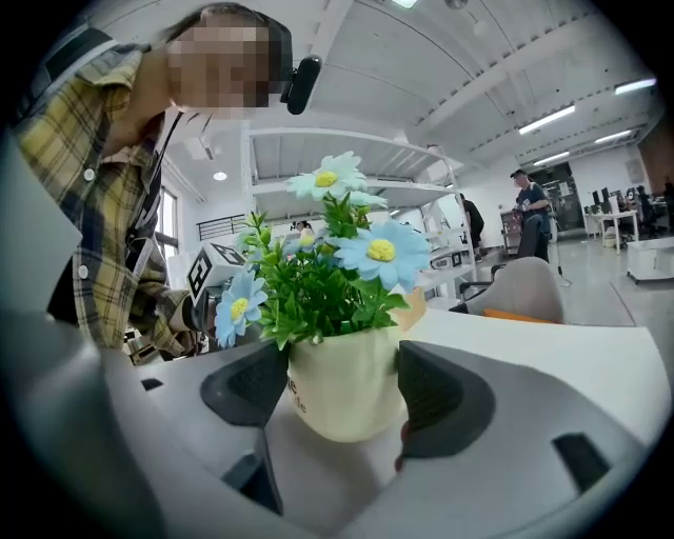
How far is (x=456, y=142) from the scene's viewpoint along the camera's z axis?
2692mm

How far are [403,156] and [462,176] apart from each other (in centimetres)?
491.0

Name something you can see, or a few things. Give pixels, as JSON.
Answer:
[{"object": "pot", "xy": [347, 391]}]

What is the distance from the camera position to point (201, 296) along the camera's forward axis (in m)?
0.164

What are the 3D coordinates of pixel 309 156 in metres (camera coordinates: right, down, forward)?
(-0.274, -0.934, 1.193)

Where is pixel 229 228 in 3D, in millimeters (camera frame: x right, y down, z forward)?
(-4980, -1609, 6119)

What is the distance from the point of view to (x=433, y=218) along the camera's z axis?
1.954 metres

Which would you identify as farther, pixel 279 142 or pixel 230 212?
pixel 230 212

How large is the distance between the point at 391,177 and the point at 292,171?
1.329m

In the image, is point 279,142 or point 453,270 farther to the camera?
point 453,270

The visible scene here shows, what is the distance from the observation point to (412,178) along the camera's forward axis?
205.0cm

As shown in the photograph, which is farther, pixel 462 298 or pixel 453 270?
pixel 453 270

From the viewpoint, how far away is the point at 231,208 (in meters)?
5.800

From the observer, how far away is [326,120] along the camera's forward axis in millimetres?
1659

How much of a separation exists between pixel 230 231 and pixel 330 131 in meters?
7.143

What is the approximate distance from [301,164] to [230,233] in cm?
669.6

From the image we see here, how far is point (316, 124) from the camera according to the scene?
5.568 feet

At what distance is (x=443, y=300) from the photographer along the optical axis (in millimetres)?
1762
